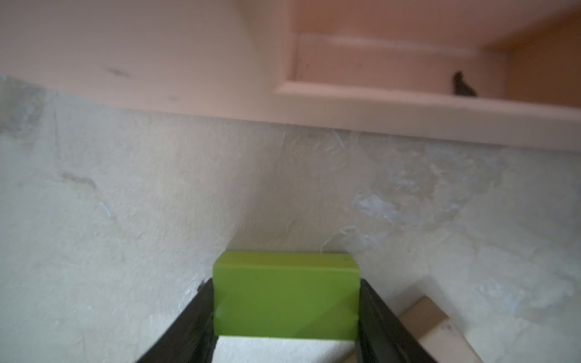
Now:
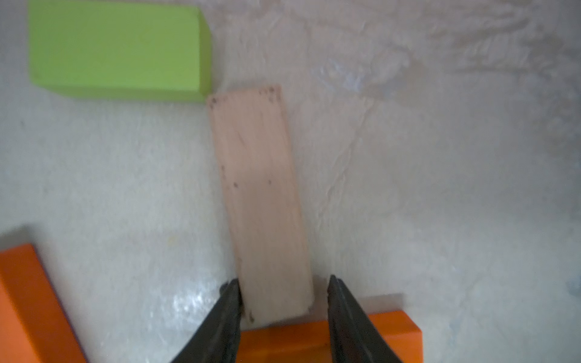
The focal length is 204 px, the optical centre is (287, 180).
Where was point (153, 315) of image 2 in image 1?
out of view
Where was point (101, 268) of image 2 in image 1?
out of view
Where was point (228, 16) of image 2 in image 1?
[401, 227]
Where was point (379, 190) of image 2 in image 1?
out of view
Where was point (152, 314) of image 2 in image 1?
out of view
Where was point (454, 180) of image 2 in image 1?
out of view
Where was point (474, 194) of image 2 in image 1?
out of view
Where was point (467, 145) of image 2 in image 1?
out of view
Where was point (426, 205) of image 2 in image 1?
out of view
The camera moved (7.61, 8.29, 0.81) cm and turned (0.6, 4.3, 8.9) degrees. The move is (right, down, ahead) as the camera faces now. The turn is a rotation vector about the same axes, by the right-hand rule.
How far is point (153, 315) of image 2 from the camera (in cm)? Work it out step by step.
Match in image 1: out of view, so can't triangulate
Estimated depth ≈ 9.5 cm
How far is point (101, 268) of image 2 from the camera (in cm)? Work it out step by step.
Match in image 1: out of view, so can't triangulate
Estimated depth ≈ 9.3 cm
